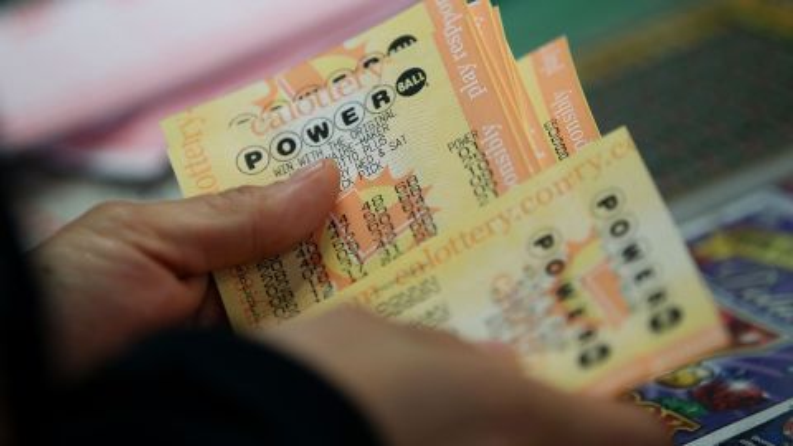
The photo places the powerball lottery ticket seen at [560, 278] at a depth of 45.8 cm.
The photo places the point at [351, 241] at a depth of 51.3 cm.
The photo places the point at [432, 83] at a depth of 51.1 cm.
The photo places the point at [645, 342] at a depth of 44.4 cm.
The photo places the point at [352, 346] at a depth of 38.1 cm.
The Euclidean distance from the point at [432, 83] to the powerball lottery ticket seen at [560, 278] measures 9.4 cm.
